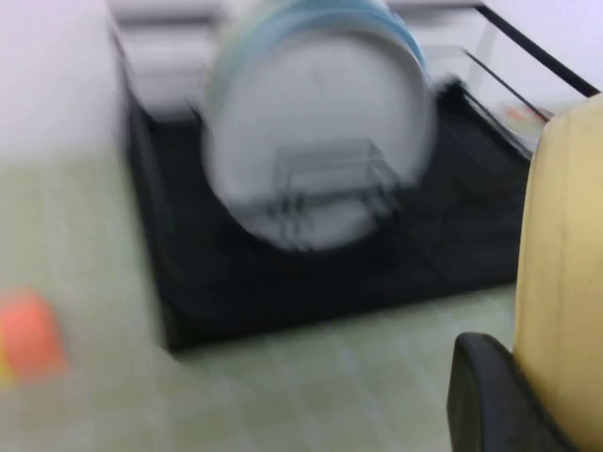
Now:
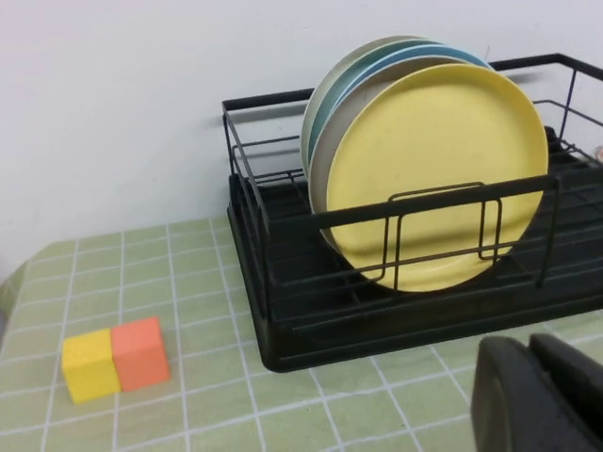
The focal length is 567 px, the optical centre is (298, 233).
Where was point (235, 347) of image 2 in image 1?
[134, 324]
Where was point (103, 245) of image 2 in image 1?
out of view
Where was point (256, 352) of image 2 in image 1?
[158, 332]
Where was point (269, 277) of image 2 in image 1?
[174, 265]
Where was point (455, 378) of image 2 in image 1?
[354, 367]
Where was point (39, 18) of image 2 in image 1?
out of view
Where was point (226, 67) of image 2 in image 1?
out of view
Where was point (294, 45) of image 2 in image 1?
out of view
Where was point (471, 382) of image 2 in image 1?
[369, 372]
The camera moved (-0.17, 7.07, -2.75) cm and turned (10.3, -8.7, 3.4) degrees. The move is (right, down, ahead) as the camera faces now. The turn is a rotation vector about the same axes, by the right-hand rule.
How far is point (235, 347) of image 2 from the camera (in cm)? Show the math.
Same point in image 1: (134, 324)
Lens distortion: small
Corrected for the turn = (134, 324) rotated by (-10.3, 8.7, -3.4) degrees = (227, 436)
Shift in y = 436 − 347 = 89 px
Pixels from centre = 436 − 233 = 203 px
Depth = (focal length × move down − pixels from centre × move ahead) / shift = (567 × 7.07 − 203 × (-2.75)) / 89 = (4008.69 − (-558.25)) / 89 = 4566.94 / 89 = 51.3 cm
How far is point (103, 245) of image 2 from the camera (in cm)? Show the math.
Same point in image 1: out of view, so can't triangulate
Estimated depth ≈ 70.0 cm
